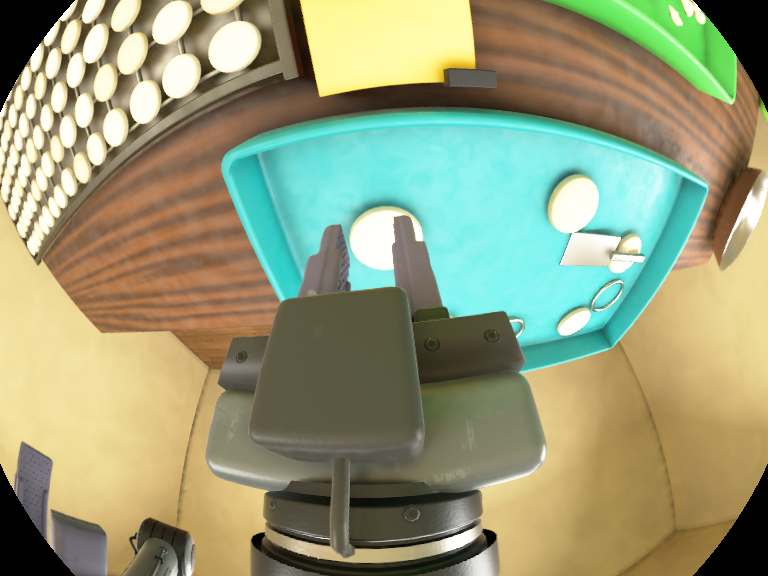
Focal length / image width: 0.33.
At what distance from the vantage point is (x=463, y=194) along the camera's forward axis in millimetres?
327

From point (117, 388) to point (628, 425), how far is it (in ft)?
14.589

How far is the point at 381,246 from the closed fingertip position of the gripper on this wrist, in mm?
203

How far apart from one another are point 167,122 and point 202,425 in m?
2.889

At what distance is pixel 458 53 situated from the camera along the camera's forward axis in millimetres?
166

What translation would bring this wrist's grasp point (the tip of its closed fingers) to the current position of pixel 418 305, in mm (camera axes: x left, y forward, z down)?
(-21, -63, 37)

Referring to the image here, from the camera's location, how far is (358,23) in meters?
0.144

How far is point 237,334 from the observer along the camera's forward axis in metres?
1.906

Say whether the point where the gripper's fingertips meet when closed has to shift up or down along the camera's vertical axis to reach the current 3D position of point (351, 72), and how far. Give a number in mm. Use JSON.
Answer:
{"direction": "up", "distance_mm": 177}

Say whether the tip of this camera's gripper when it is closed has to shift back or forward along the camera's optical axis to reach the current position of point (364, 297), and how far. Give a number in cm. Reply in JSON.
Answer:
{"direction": "back", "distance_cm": 10.0}

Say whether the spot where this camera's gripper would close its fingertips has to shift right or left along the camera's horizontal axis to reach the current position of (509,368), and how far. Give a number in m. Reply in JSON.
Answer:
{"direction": "right", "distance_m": 0.043}

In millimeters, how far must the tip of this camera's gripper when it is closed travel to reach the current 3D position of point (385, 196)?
197

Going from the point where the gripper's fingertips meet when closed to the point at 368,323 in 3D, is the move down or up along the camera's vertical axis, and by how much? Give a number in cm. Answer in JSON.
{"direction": "down", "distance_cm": 3.7}

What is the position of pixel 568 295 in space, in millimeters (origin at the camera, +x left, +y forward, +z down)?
(-432, 488, 18)

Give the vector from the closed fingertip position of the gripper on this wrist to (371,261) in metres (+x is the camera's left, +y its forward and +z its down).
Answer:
(0.010, 0.221, -0.009)

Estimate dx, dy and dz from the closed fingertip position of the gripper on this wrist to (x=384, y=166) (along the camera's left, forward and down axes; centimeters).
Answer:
(-0.9, 14.3, -12.4)

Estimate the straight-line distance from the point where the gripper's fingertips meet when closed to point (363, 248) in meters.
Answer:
0.205

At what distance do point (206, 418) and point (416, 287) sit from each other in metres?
2.994

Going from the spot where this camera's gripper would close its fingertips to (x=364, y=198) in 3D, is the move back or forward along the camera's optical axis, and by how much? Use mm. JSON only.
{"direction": "forward", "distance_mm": 175}

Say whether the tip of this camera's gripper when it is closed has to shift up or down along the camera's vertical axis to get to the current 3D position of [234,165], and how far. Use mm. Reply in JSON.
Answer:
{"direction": "up", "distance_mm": 102}
